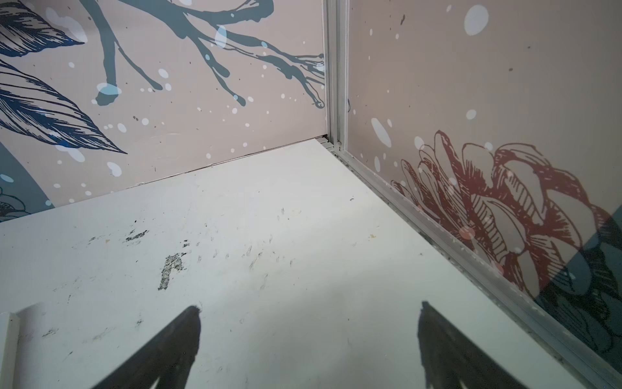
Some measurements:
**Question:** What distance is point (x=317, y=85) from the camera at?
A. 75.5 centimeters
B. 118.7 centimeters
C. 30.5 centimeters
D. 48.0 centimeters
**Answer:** D

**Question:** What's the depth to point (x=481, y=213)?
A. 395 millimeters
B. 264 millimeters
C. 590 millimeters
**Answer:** B

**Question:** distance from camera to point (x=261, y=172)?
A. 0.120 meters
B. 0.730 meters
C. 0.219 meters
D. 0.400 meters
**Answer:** D

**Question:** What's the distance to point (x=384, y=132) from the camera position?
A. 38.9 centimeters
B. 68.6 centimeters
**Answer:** A

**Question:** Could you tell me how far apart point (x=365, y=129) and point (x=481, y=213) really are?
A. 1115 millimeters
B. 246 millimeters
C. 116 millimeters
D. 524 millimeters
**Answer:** B

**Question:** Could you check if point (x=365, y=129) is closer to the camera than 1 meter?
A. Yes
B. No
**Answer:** A

